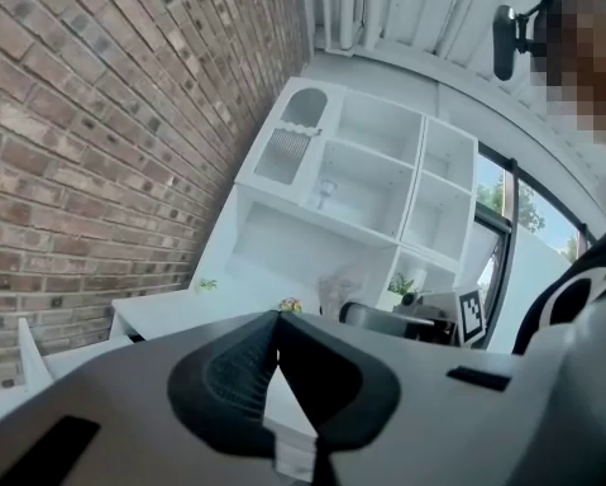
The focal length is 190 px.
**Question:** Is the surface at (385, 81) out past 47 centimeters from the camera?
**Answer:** Yep

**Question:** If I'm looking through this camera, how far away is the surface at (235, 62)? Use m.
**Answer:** 0.547 meters

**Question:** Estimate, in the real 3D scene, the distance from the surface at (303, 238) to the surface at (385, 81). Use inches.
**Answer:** 54.7 inches

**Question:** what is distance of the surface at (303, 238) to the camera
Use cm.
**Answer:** 100.2 centimeters

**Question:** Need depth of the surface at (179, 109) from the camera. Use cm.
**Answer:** 44.4 centimeters

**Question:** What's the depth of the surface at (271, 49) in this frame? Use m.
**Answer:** 0.696 meters

